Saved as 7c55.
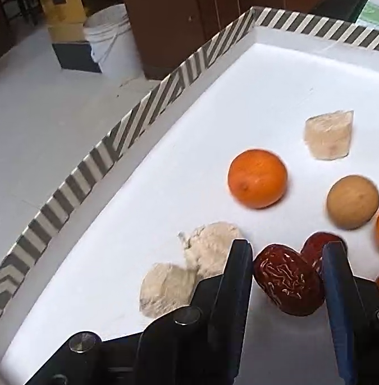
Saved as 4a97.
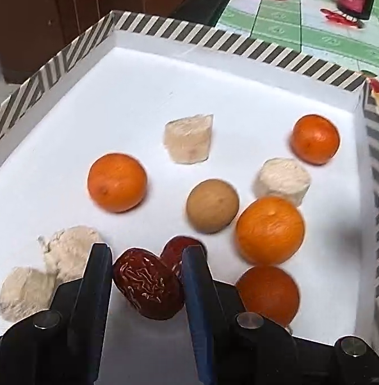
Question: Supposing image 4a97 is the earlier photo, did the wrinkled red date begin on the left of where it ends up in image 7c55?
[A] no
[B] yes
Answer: B

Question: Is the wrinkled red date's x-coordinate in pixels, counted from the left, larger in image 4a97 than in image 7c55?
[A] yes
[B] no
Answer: B

